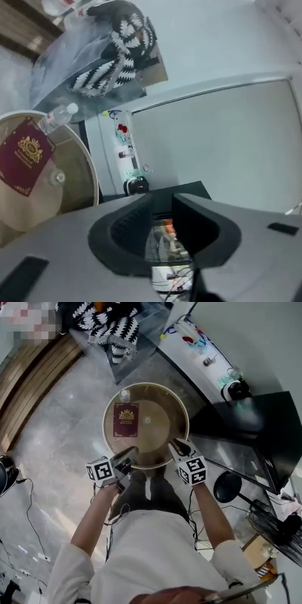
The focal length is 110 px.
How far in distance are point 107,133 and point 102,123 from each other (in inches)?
4.53

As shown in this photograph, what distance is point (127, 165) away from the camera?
3.734 ft

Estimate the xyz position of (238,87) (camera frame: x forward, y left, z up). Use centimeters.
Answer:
(86.4, -94.0, 66.7)

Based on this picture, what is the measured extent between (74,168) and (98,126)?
479 mm

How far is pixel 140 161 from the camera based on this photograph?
3.942 feet

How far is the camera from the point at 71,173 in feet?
2.42

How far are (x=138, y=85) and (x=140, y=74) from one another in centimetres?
20.2

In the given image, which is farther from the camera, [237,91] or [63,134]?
[237,91]

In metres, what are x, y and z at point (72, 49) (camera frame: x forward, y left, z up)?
(0.399, 0.451, 0.539)

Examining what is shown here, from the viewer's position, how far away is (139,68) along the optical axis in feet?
2.06

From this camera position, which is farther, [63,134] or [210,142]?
[210,142]

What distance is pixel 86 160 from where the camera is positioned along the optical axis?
708 millimetres

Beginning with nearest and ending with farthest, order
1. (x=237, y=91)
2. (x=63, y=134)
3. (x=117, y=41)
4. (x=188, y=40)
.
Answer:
(x=117, y=41) < (x=63, y=134) < (x=188, y=40) < (x=237, y=91)

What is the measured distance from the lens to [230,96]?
2.960 ft

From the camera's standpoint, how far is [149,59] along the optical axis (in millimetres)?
726

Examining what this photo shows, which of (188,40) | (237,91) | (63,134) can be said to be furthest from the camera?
(237,91)

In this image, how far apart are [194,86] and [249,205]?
4.749 feet

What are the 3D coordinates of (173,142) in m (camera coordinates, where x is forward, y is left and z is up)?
(1.098, -0.222, 0.087)

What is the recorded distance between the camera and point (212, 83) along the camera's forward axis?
0.81 meters

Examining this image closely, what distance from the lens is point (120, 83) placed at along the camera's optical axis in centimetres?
52.8

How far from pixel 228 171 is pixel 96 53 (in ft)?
4.50

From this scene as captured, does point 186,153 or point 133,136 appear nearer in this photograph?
point 186,153

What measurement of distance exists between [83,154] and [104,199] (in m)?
0.59
